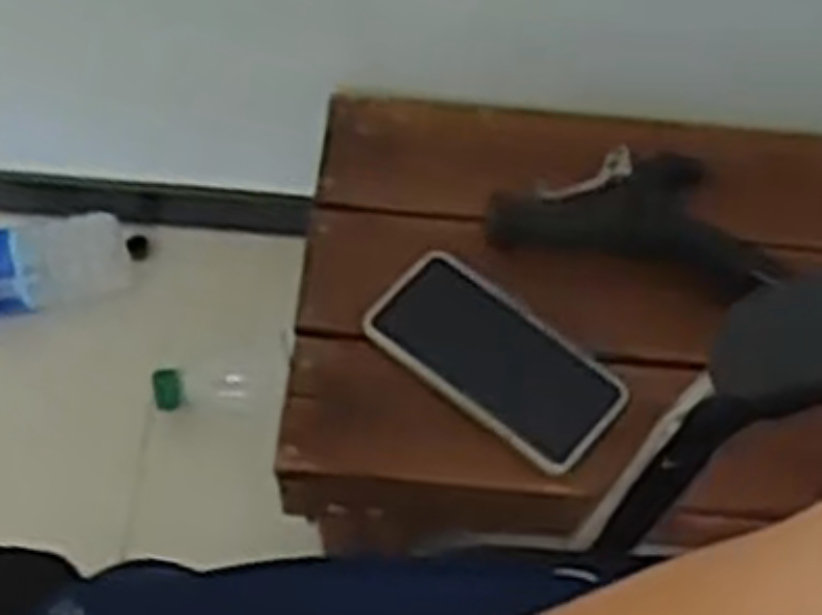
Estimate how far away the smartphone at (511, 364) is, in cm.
95.3
